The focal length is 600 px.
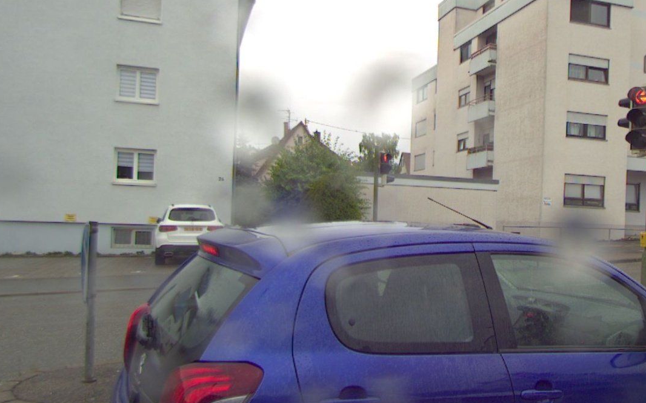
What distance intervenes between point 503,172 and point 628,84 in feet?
81.6

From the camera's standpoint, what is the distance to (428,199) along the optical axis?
1990cm

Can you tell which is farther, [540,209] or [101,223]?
[540,209]

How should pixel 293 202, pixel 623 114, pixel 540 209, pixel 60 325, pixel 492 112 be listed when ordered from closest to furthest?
pixel 623 114 → pixel 293 202 → pixel 60 325 → pixel 540 209 → pixel 492 112

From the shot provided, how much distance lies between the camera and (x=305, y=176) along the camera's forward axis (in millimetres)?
17778

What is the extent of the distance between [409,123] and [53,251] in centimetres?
3640

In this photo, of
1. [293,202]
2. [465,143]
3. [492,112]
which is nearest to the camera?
[293,202]

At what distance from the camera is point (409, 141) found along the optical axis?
170 feet

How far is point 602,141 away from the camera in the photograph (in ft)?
95.1

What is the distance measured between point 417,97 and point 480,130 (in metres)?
15.0

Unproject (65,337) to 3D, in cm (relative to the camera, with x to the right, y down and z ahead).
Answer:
(-808, 419, 2000)

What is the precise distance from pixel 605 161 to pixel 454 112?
1129cm

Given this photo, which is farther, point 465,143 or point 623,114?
point 465,143

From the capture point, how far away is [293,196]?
18083mm

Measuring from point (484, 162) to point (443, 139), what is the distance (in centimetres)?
597

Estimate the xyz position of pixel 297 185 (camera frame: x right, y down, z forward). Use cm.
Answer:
(-68, -44, 1734)

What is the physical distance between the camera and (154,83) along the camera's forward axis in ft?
69.0

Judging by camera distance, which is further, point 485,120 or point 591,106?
point 485,120

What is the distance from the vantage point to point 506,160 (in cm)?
3128

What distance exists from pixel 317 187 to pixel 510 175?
17322 mm

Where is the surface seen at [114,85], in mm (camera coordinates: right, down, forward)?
(-6770, -3669, 20748)

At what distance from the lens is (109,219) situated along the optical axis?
20.6 m

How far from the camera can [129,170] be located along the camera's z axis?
819 inches
